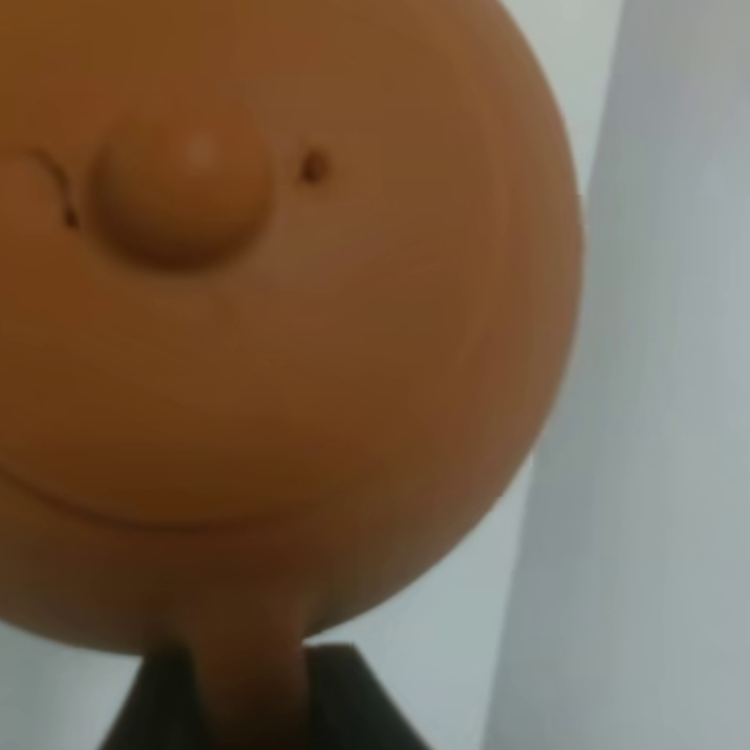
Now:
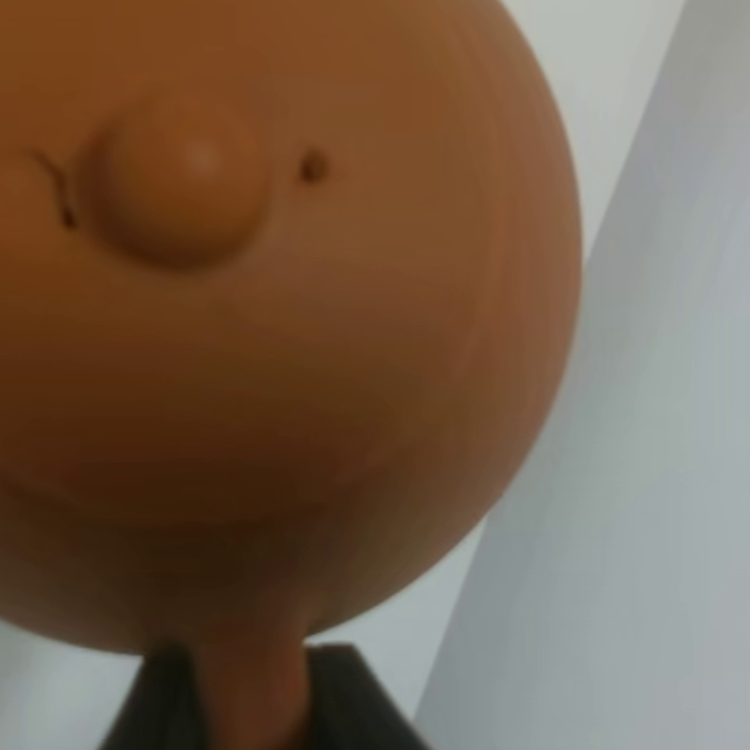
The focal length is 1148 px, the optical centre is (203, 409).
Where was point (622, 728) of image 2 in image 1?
[696, 704]
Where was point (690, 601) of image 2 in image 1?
[739, 567]
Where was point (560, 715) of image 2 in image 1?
[633, 702]
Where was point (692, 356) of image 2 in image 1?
[695, 327]
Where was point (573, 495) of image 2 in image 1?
[606, 483]
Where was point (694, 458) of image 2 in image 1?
[716, 425]
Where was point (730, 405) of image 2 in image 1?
[741, 368]
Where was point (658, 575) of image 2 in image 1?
[703, 546]
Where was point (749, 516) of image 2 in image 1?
out of view
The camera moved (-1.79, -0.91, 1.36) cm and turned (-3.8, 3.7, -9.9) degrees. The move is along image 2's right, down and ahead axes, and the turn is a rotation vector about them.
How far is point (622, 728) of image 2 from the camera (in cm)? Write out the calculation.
Match in image 1: (696, 704)
Lens distortion: small
Corrected for the turn = (696, 704) rotated by (3.8, -3.7, 9.9) degrees = (555, 689)
Shift in x = 555 - 622 = -67 px
Pixels from centre = 555 - 203 = 352 px
Depth = (focal length * move right - pixels from centre * move ahead) / shift = (1148 * (-1.79) - 352 * 1.36) / (-67) = (-2054.92 - 478.72) / (-67) = -2533.64 / (-67) = 37.8 cm
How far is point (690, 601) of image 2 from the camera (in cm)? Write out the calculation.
Match in image 1: (739, 567)
Lens distortion: small
Corrected for the turn = (739, 567) rotated by (3.8, -3.7, 9.9) degrees = (620, 567)
Shift in x = 620 - 690 = -70 px
Pixels from centre = 620 - 203 = 417 px
Depth = (focal length * move right - pixels from centre * move ahead) / shift = (1148 * (-1.79) - 417 * 1.36) / (-70) = (-2054.92 - 567.12) / (-70) = -2622.04 / (-70) = 37.5 cm
